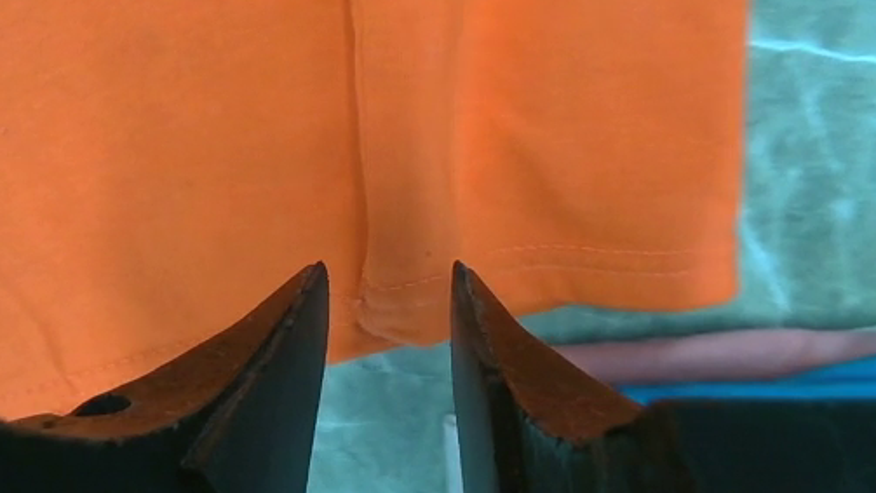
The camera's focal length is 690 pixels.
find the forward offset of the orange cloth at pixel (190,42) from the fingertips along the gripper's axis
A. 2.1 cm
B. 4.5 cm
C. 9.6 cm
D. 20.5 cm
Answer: B. 4.5 cm
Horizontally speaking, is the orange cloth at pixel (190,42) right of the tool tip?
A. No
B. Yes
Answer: A. No
